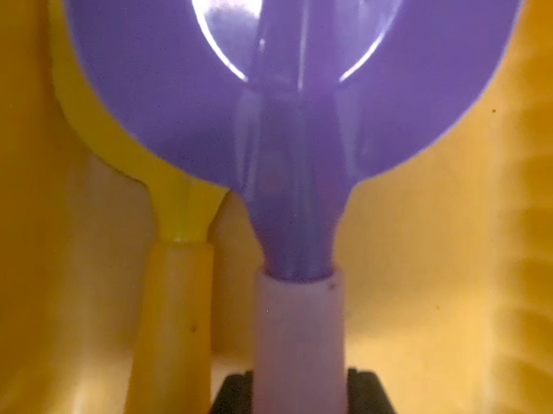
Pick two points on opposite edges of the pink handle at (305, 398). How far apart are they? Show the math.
Actual size ≈ 1.7 cm
Edges: (252, 398), (346, 398)
Size in the image = 346 − 252 = 94 px
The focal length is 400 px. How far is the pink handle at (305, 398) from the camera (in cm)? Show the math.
Distance from the camera = focal length × actual size / size in the image = 400 × 1.7 / 94 = 7.2 cm
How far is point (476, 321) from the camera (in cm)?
13.3
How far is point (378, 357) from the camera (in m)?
0.13
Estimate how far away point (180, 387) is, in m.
0.10
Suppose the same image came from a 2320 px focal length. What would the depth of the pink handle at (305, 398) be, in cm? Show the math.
Distance from the camera = focal length × actual size / size in the image = 2320 × 1.7 / 94 = 42.0 cm
